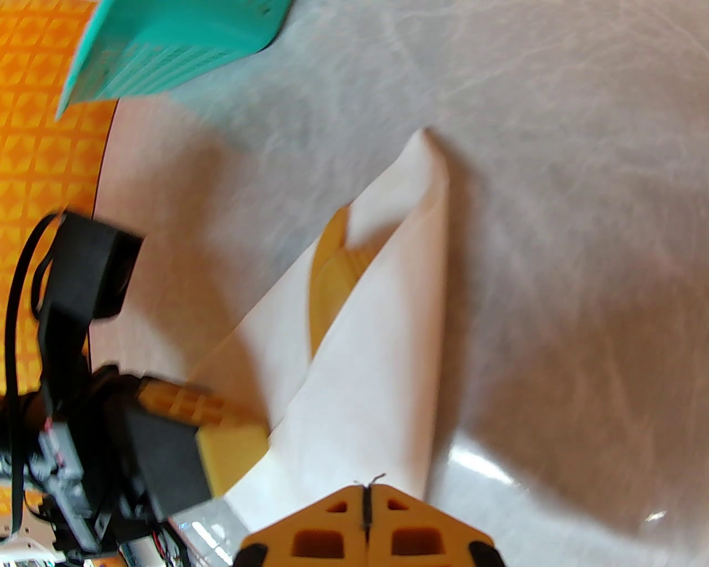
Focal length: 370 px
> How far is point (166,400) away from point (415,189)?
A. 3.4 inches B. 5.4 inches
B
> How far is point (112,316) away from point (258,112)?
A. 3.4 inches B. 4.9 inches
B
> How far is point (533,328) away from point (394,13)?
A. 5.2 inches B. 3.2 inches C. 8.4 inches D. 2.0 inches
A
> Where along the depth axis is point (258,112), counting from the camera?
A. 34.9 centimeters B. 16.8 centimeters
B
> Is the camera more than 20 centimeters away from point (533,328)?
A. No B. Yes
A
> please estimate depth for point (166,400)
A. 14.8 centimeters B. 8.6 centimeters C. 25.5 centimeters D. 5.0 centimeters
A
